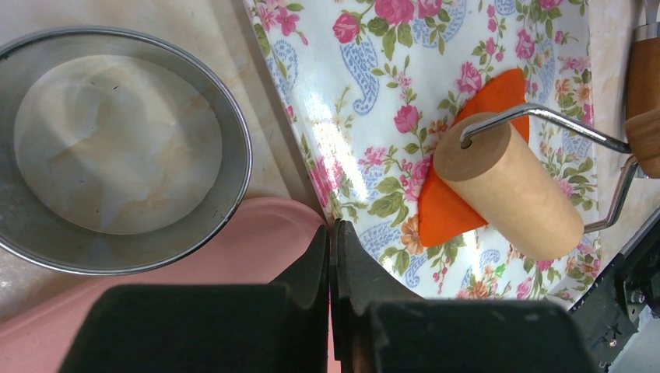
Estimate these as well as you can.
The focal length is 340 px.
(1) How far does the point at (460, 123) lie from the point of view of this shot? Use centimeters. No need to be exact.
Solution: 17 centimeters
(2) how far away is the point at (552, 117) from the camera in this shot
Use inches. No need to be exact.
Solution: 6 inches
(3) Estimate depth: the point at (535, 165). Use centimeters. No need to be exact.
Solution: 16 centimeters
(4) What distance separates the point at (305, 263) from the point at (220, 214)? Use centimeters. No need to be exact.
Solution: 4 centimeters
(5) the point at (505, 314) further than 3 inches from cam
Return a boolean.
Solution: false
